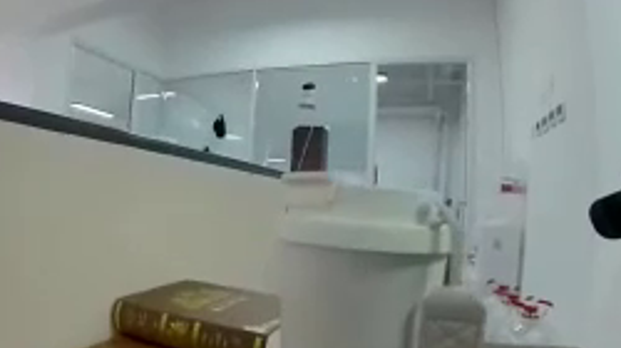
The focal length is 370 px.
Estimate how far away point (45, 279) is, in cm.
35.5
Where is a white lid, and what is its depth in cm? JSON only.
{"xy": [326, 215], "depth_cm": 15.2}
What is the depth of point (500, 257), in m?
2.385
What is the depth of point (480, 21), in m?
3.033
